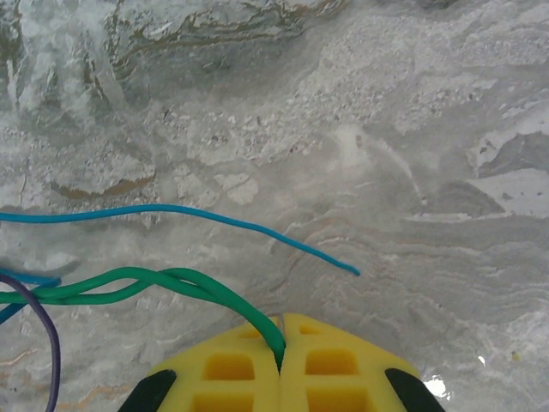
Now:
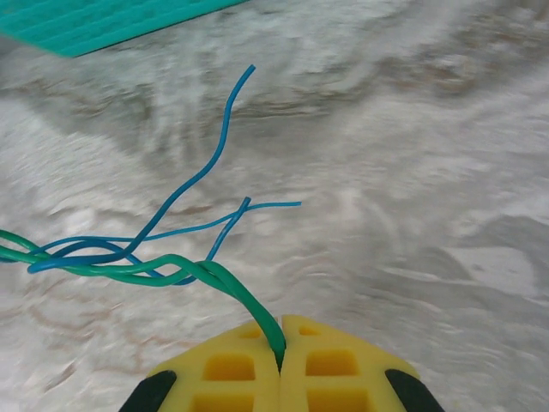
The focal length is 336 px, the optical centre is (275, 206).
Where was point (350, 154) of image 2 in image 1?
[337, 84]
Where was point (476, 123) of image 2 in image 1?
[470, 35]
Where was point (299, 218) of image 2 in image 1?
[289, 172]
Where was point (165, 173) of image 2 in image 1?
[66, 138]
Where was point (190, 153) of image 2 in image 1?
[102, 104]
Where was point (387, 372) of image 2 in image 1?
on the gripper
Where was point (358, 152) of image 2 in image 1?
[347, 79]
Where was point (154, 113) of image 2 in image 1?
[25, 49]
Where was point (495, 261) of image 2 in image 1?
[520, 186]
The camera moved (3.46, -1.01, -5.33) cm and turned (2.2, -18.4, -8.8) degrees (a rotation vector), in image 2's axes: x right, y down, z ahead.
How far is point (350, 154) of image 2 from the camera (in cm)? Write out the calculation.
Same point in image 1: (337, 84)
Lens distortion: small
Without the rotation = (337, 84) rotated by (-2.2, 18.4, 8.8) degrees = (478, 105)
Disparity in x = 478 - 350 = 128 px
Pixels from centre = 478 - 275 = 203 px
Depth = (focal length * move right - pixels from centre * move ahead) / disparity = (336 * 3.46 - 203 * (-5.33)) / 128 = (1162.56 - (-1081.99)) / 128 = 2244.55 / 128 = 17.5 cm
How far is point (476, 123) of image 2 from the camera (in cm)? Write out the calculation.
Same point in image 1: (470, 35)
Lens distortion: small
Without the rotation = (470, 35) rotated by (-2.2, 18.4, 8.8) degrees = (683, 50)
Disparity in x = 683 - 476 = 207 px
Pixels from centre = 683 - 275 = 408 px
Depth = (focal length * move right - pixels from centre * move ahead) / disparity = (336 * 3.46 - 408 * (-5.33)) / 207 = (1162.56 - (-2174.64)) / 207 = 3337.2 / 207 = 16.1 cm
